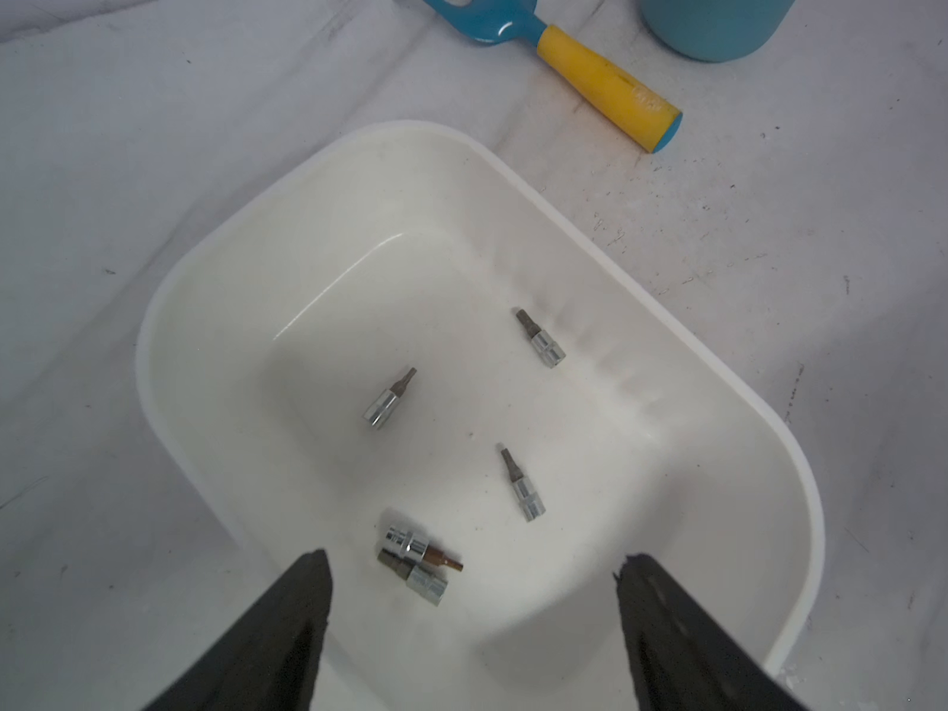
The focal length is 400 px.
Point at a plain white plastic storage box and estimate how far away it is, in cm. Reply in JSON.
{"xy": [372, 270], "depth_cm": 22.4}
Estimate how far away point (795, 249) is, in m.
0.25
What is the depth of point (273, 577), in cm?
12.9
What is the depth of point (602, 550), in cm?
19.5
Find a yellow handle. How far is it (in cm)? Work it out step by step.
Pixel: (637, 109)
Opposite edges: (539, 42), (671, 136)
Size in pixels = sqrt((671 - 539)^2 + (136 - 42)^2) = 162 px
True size: about 10.3 cm
Distance = focal length * true size / size in pixels = 400 * 10.3 / 162 = 25.4 cm
